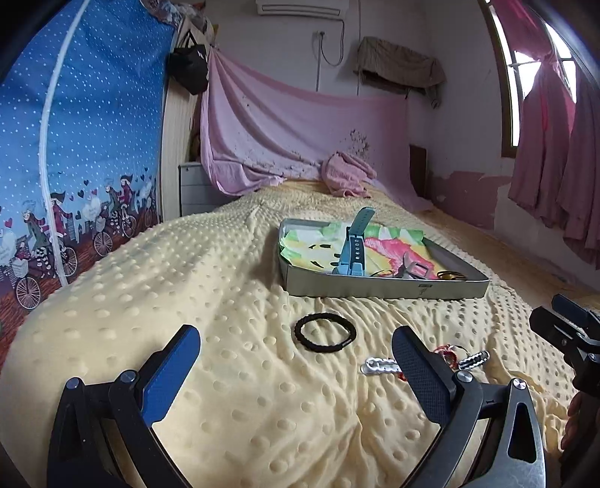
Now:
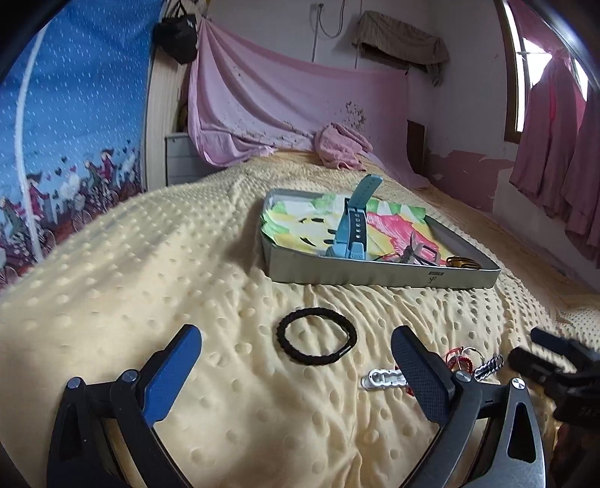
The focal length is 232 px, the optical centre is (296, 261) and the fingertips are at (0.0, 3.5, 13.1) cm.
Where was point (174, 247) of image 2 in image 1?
[208, 266]
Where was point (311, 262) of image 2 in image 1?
[320, 278]
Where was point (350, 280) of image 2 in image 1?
[351, 293]
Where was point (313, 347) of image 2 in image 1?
[322, 340]
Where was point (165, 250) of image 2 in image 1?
[201, 268]
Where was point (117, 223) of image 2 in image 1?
[154, 245]
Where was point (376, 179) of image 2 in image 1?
[370, 210]
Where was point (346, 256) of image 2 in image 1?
[348, 273]
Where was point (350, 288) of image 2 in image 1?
[352, 300]
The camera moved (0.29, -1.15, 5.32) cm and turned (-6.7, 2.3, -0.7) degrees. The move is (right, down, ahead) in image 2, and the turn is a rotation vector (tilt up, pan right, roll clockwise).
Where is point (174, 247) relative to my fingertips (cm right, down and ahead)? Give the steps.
In image 1: (208, 266)
Lens distortion: too large to triangulate
Depth by eye ≈ 20.0 cm
Right of the camera ≈ -11.7 cm
Down from the camera ≈ -1.3 cm
Offset = (right, down, depth) - fingertips = (-11.7, -1.3, 20.0) - (0.0, 3.5, 13.1) = (-11.7, -4.8, 6.9) cm
Between the fingers? no
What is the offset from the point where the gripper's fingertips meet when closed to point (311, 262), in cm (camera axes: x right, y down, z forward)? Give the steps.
In image 1: (320, 278)
Lens distortion: small
With the camera's turn undone = (320, 278) rotated by (6.7, -2.3, 0.7) degrees = (311, 251)
Shift in y = 251 - 262 = -11 px
Pixels from centre = 251 - 261 = -10 px
Depth = (focal length * move down - pixels from centre * move ahead) / shift = (232 * (-1.15) - (-10) * 5.32) / (-11) = (-266.8 - (-53.2)) / (-11) = -213.6 / (-11) = 19.4 cm
Right of the camera = (x - centre x) * depth / focal length = (311 - 296) * 19.4 / 232 = 1.3 cm
Down from the camera = (y - centre y) * depth / focal length = (262 - 261) * 19.4 / 232 = 0.1 cm
Offset = (right, down, depth) - fingertips = (1.3, 0.1, 19.4) - (0.0, 3.5, 13.1) = (1.3, -3.4, 6.3) cm
Between the fingers? no
